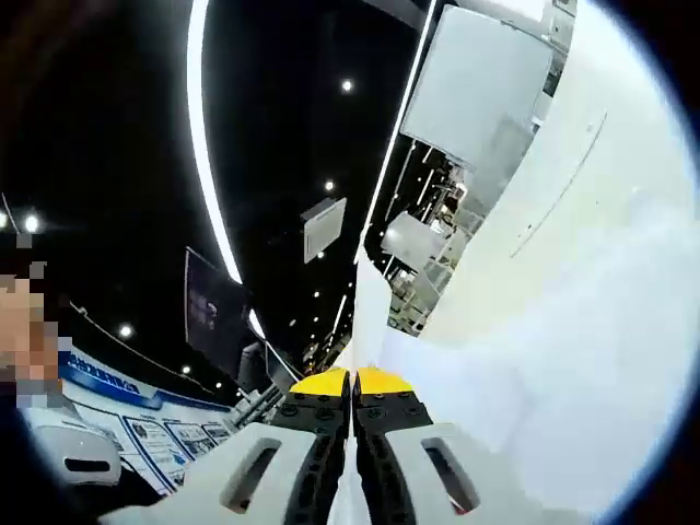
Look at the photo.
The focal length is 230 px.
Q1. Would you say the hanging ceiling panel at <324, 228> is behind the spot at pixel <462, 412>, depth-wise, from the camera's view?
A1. Yep.

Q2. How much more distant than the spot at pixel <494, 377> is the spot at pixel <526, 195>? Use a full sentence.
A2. Relative to the camera, the spot at pixel <526, 195> is deeper than the spot at pixel <494, 377> by 0.23 metres.

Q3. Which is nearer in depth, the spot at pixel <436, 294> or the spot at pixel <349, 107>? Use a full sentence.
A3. Out of the spot at pixel <436, 294> and the spot at pixel <349, 107>, closest to the camera is the spot at pixel <436, 294>.

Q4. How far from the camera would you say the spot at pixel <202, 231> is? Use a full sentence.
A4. From the lens, the spot at pixel <202, 231> is about 2.26 metres away.

